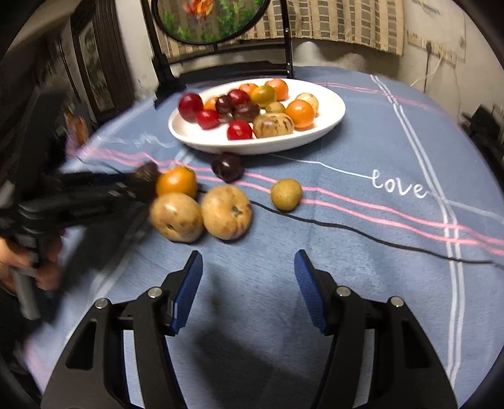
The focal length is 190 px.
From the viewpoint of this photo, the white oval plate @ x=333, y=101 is 24.0 cm away.
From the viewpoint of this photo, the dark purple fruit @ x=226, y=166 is 18.5 cm away.
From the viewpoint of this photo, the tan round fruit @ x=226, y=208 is 13.9 cm away.
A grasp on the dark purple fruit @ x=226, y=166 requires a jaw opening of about 2.9 cm.
